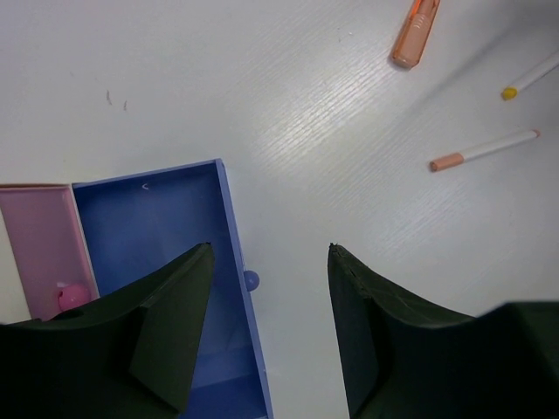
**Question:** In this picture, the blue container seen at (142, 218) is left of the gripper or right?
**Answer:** It's left for the blue container seen at (142, 218).

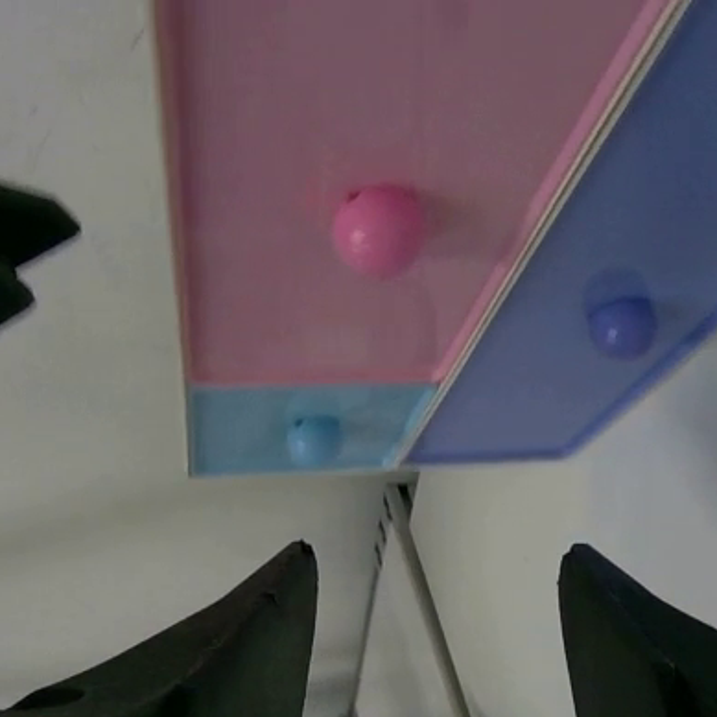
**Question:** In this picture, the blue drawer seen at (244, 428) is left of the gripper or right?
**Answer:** It's left for the blue drawer seen at (244, 428).

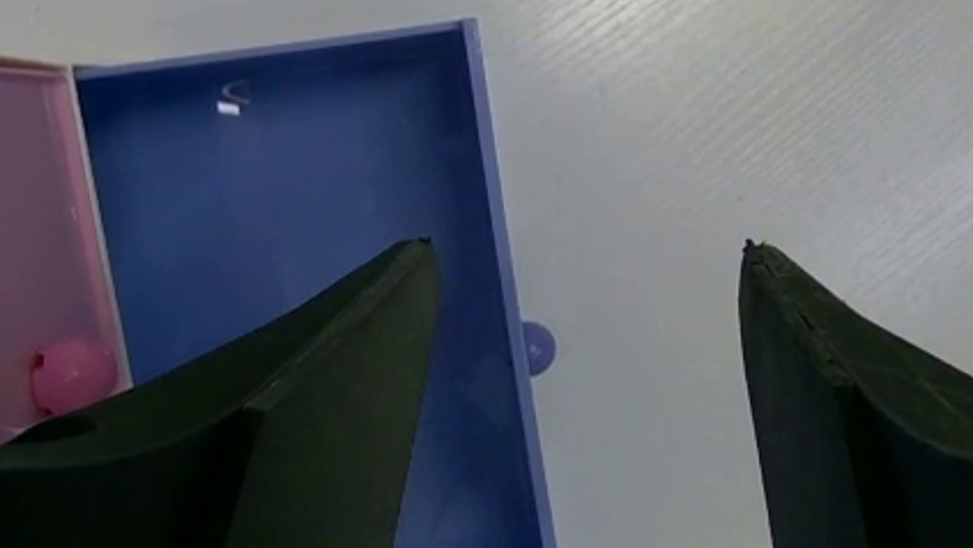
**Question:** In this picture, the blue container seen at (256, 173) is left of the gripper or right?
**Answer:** It's left for the blue container seen at (256, 173).

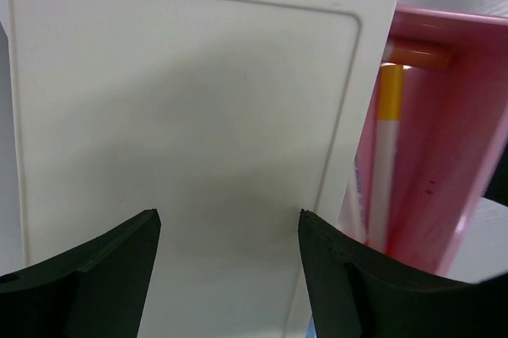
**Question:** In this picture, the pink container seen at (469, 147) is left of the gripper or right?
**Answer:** It's right for the pink container seen at (469, 147).

